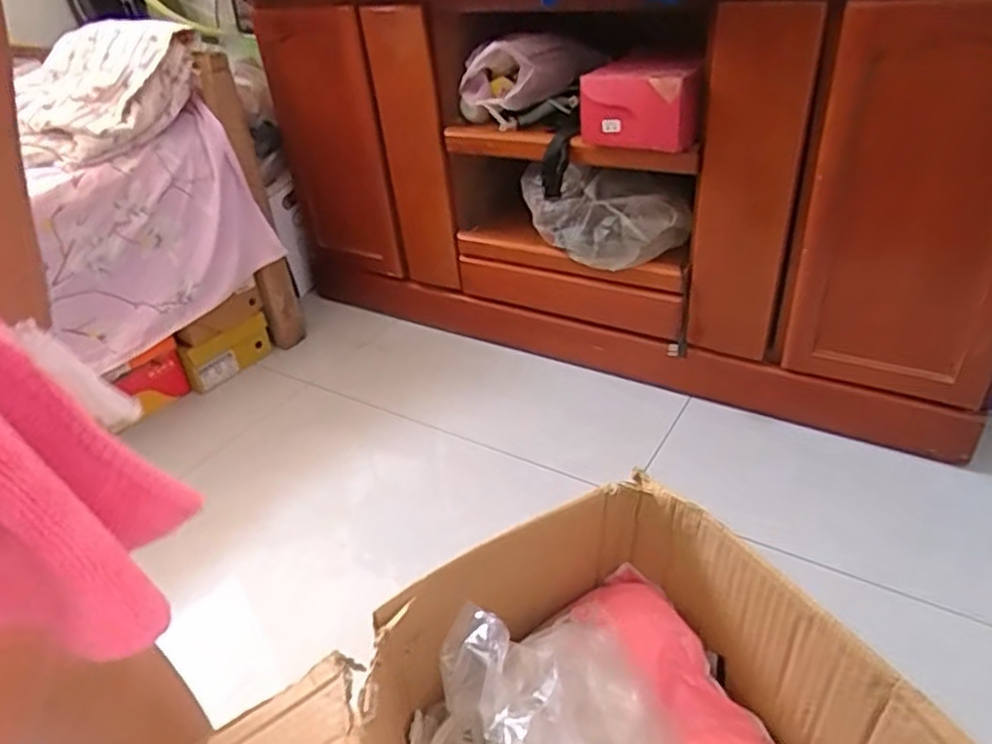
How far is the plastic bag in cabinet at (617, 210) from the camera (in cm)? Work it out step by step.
Opposite edges: (522, 198), (692, 220)
Actual span ≈ 33.9 cm
Apparent span = √((692 − 522)² + (220 − 198)²) = 171 px
Focal length ≈ 670 px
Distance from the camera = focal length × actual span ÷ apparent span = 670 × 33.9 ÷ 171 = 132.8 cm
